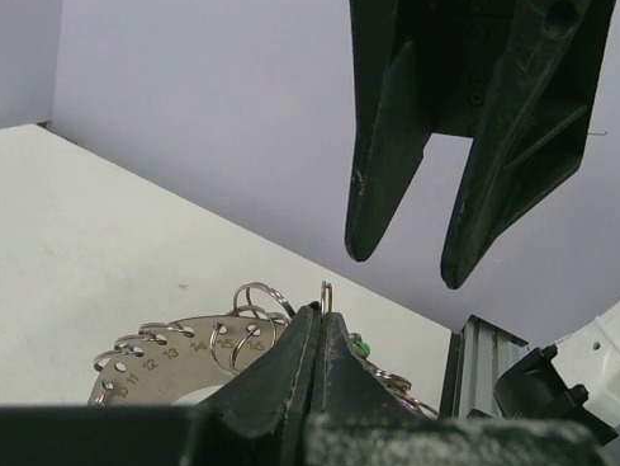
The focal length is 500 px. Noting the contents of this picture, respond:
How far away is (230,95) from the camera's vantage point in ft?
2.402

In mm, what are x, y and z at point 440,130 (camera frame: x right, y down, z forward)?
(54, -43, 208)

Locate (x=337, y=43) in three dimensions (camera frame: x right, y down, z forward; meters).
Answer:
(0.037, -0.244, 0.658)

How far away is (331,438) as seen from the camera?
0.105ft

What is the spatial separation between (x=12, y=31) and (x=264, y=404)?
2.628 ft

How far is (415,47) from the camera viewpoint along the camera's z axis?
17.1 centimetres

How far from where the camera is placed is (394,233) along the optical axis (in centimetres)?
72.1

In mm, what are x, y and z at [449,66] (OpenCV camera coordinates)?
(53, -63, 189)

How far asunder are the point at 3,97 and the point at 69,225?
27.9cm

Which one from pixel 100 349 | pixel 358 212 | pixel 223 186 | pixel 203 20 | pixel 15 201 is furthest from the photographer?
pixel 223 186

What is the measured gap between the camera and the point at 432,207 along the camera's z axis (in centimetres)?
69.0

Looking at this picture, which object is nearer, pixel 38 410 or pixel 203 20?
pixel 38 410

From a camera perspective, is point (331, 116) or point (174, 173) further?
point (174, 173)

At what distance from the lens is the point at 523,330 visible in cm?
70.4

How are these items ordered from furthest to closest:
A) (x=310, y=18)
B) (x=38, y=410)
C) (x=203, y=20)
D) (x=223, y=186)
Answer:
(x=223, y=186)
(x=203, y=20)
(x=310, y=18)
(x=38, y=410)

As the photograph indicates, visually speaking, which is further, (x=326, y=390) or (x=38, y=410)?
(x=326, y=390)

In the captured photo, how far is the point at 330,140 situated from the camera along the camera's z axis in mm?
704

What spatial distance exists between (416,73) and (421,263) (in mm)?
571

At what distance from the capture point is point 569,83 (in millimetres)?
163

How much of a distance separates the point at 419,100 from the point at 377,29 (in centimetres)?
3.4

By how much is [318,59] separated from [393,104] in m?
0.541

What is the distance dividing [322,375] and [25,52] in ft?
2.687

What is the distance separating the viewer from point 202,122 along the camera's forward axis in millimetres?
761
